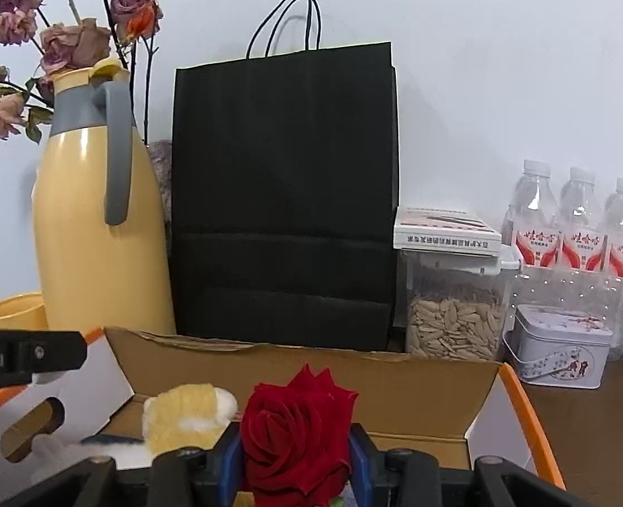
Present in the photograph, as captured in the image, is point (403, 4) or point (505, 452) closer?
point (505, 452)

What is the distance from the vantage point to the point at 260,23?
51.0 cm

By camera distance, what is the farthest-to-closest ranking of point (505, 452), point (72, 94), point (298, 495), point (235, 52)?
point (235, 52)
point (72, 94)
point (505, 452)
point (298, 495)

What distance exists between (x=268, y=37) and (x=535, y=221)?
1.334 ft

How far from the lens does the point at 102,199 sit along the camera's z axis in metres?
0.333

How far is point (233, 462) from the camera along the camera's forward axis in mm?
95

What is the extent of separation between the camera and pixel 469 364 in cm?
26.6

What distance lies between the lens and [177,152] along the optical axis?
18.03 inches

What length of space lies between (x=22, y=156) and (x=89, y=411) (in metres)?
0.635

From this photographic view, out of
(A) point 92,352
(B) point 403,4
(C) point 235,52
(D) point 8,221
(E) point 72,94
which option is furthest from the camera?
(D) point 8,221

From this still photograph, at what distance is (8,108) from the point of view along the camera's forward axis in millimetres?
387

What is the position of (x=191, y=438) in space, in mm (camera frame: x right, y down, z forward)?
(-58, 87, 179)

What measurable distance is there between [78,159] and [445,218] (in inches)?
14.16

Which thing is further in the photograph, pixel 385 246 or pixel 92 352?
pixel 385 246

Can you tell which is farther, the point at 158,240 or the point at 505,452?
the point at 158,240

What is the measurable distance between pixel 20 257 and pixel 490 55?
888 mm

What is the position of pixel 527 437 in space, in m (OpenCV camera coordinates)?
(0.118, 0.093, 0.185)

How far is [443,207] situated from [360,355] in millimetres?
286

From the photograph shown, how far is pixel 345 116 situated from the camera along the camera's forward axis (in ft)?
1.304

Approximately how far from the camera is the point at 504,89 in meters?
0.451

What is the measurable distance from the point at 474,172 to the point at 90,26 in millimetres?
473

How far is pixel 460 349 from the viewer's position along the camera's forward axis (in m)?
0.391

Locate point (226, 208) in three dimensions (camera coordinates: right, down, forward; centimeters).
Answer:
(-9.3, -5.2, 45.6)
